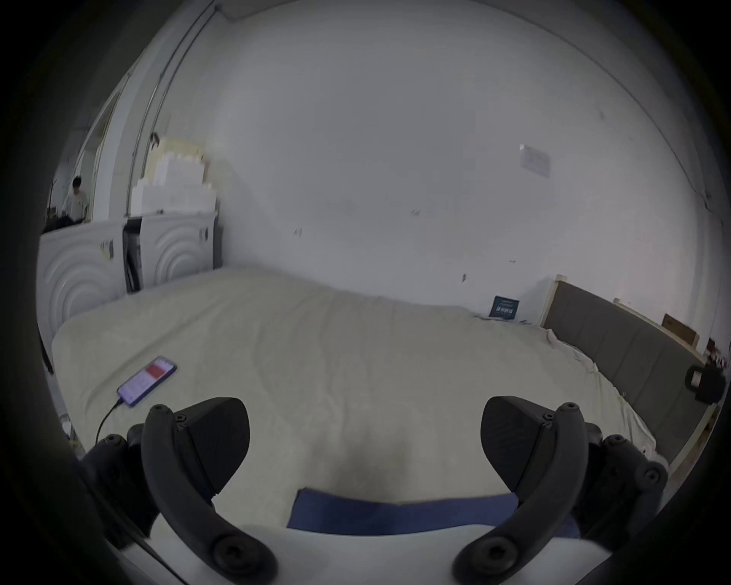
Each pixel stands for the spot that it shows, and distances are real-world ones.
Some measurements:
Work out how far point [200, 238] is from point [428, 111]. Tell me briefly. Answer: 1.534 meters
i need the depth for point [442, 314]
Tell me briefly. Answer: Approximately 1.010 meters.
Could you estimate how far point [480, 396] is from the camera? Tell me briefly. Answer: 0.460 meters, roughly.
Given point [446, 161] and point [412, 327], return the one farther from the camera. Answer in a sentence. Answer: It would be point [446, 161].
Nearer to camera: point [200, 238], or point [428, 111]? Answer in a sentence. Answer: It looks like point [428, 111] is nearer.
